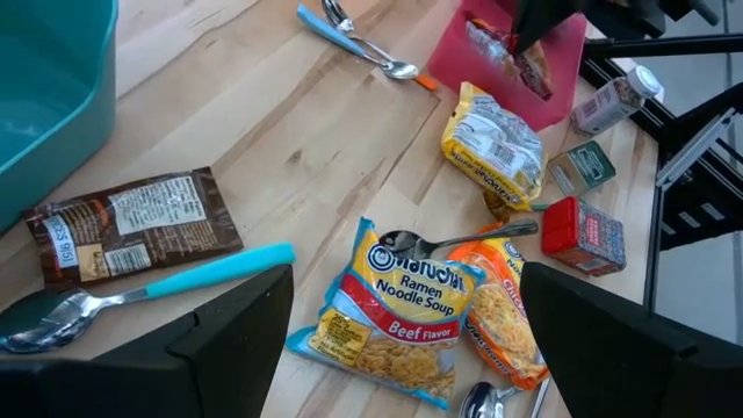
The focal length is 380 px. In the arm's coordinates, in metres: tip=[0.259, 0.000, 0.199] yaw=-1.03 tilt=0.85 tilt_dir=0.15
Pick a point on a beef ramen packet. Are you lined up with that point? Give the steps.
Beef ramen packet: at (383, 336)
Going straight down, the gripper lands at: (279, 342)
Error right in the picture ≈ 0.069 m
Error up in the picture ≈ 0.003 m
Picture right, in the arm's axes = (cos(yaw), sin(yaw)) = (cos(-1.03), sin(-1.03)) = (0.515, -0.857)
Picture up, in the arm's axes = (-sin(yaw), cos(yaw)) = (0.857, 0.515)
Move = error right · picture right + error up · picture up = 0.069 · (0.515, -0.857) + 0.003 · (0.857, 0.515) = (0.038, -0.058) m
Goal = tip + move = (0.259, 0.000) + (0.038, -0.058) = (0.297, -0.058) m
Length of the move = √(0.038² + (-0.058)²) = 0.069 m
Lined up (within 0.02 m)? 0.069 ≥ 0.02, so no
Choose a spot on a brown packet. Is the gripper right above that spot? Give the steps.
Brown packet: at (137, 226)
Going straight down, the gripper lands at: (279, 342)
Error right in the picture ≈ -0.110 m
Error up in the picture ≈ 0.073 m
Picture right, in the arm's axes = (cos(yaw), sin(yaw)) = (cos(-1.03), sin(-1.03)) = (0.515, -0.857)
Picture up, in the arm's axes = (-sin(yaw), cos(yaw)) = (0.857, 0.515)
Move = error right · picture right + error up · picture up = -0.110 · (0.515, -0.857) + 0.073 · (0.857, 0.515) = (0.006, 0.132) m
Goal = tip + move = (0.259, 0.000) + (0.006, 0.132) = (0.265, 0.132) m
Length of the move = √(0.006² + 0.132²) = 0.132 m
Lined up (within 0.02 m)? 0.132 ≥ 0.02, so no
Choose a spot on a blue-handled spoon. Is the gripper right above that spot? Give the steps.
Blue-handled spoon: at (63, 321)
Going straight down, the gripper lands at: (279, 342)
Error right in the picture ≈ -0.136 m
Error up in the picture ≈ 0.006 m
Picture right, in the arm's axes = (cos(yaw), sin(yaw)) = (cos(-1.03), sin(-1.03)) = (0.515, -0.857)
Picture up, in the arm's axes = (-sin(yaw), cos(yaw)) = (0.857, 0.515)
Move = error right · picture right + error up · picture up = -0.136 · (0.515, -0.857) + 0.006 · (0.857, 0.515) = (-0.065, 0.120) m
Goal = tip + move = (0.259, 0.000) + (-0.065, 0.120) = (0.194, 0.120) m
Length of the move = √((-0.065)² + 0.120²) = 0.136 m
Lined up (within 0.02 m)? 0.136 ≥ 0.02, so no
